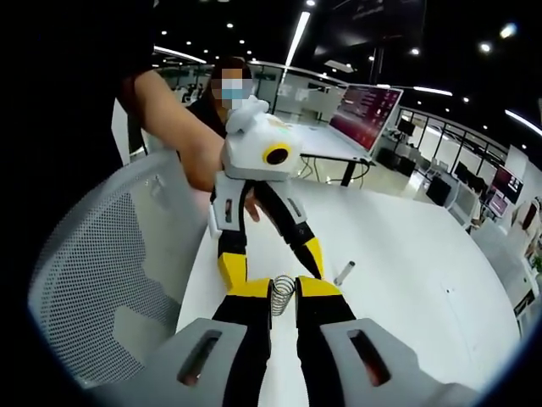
Q: what is distance of the spot at (284, 101) to the camera
A: 203.9 inches
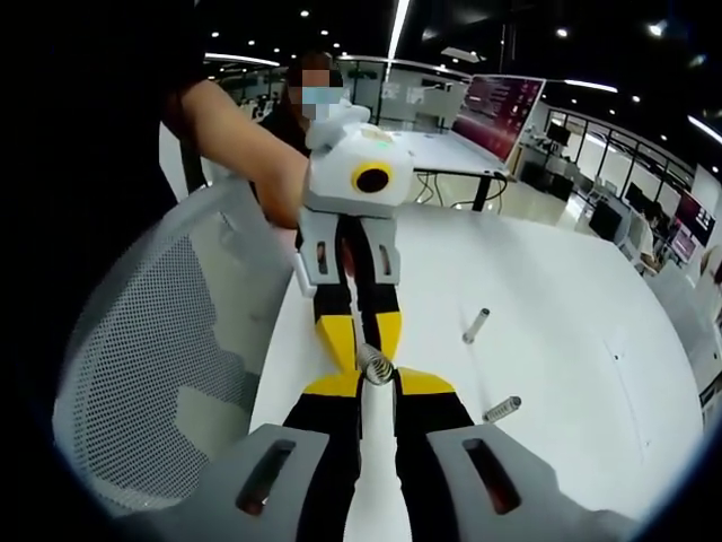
Q: what is distance of the spot at (502, 208) to the camera
A: 111.3 inches
